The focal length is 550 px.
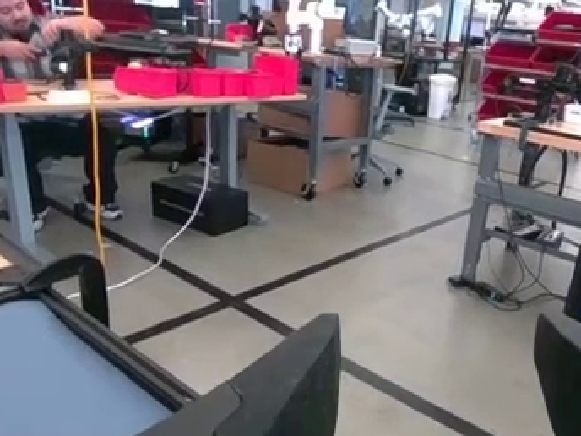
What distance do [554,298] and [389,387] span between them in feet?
3.93

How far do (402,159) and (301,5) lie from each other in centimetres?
202.2

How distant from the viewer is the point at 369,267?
2851mm

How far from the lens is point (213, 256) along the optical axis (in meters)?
2.90

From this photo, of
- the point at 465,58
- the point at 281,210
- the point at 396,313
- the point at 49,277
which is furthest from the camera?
the point at 465,58

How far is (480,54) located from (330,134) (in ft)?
8.07

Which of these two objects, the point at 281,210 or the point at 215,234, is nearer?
the point at 215,234

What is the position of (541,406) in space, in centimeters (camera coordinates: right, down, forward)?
(89.9, 67.9, 181.8)

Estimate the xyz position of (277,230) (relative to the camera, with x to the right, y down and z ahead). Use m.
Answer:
(-0.061, 0.076, 3.263)

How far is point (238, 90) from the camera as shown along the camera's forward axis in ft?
9.77

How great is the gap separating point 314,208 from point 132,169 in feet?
4.78

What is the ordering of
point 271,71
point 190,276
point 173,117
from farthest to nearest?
point 173,117 > point 271,71 > point 190,276

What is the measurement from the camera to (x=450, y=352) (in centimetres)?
213.5

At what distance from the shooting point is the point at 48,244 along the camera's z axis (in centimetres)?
294.6

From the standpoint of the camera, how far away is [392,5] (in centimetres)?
526.7

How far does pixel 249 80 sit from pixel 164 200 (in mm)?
880

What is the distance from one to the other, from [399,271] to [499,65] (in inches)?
114.27

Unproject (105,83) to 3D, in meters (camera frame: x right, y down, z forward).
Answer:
(-0.869, -0.644, 2.842)

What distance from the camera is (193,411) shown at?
0.07m

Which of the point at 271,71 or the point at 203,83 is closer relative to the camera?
the point at 203,83

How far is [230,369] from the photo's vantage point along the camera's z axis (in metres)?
2.01

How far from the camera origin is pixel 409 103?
5.53 m
